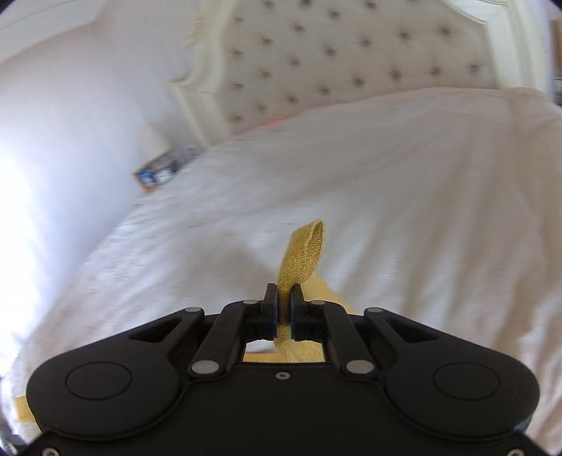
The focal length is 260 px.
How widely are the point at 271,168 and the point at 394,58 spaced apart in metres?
0.625

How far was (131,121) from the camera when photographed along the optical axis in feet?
5.027

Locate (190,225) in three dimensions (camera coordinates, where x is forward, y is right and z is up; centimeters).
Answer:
(69.2, -25.6, 1.8)

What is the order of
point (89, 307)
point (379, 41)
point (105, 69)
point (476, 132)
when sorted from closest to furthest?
point (476, 132), point (89, 307), point (379, 41), point (105, 69)

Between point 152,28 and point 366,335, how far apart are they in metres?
1.747

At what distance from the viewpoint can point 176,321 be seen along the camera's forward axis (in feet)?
0.271

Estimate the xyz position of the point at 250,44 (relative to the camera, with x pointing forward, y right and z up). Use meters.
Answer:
(0.920, -0.142, 0.806)

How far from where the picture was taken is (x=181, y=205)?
843 millimetres

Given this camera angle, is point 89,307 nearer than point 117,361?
No

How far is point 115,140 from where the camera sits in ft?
4.732

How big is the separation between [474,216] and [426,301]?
0.167 meters

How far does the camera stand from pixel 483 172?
1.226 feet

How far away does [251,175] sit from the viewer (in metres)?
0.765

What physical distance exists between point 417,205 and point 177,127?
1.570m

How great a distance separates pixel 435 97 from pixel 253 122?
844 mm

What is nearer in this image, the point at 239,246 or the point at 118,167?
the point at 239,246

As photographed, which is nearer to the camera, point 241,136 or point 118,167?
point 241,136

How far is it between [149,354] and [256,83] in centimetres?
121.1

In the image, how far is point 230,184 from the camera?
2.615 ft

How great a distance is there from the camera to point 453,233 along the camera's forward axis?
334 mm

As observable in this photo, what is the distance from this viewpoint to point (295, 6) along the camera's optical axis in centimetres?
73.0

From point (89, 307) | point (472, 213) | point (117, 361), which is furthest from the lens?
point (89, 307)

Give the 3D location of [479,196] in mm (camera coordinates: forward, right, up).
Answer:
(348, 327, 59)
